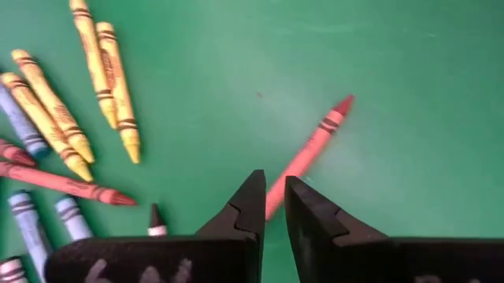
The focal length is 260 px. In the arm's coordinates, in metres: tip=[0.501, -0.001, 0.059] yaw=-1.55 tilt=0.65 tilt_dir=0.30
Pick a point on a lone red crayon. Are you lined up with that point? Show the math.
Lone red crayon: at (309, 153)
Going straight down, the gripper lands at: (284, 190)
Offset right in the picture ≈ 0.014 m
Offset up in the picture ≈ 0.020 m
Picture right, in the arm's axes = (cos(yaw), sin(yaw)) = (cos(-1.55), sin(-1.55)) = (0.021, -1.000)
Picture up, in the arm's axes = (-sin(yaw), cos(yaw)) = (1.000, 0.021)
Move = offset right · picture right + offset up · picture up = 0.014 · (0.021, -1.000) + 0.020 · (1.000, 0.021) = (0.020, -0.014) m
Target = tip + move = (0.501, -0.001) + (0.020, -0.014) = (0.521, -0.015) m
Distance to move = √(0.020² + (-0.014)²) = 0.024 m
Lined up (within 0.02 m)? 0.024 ≥ 0.02, so no
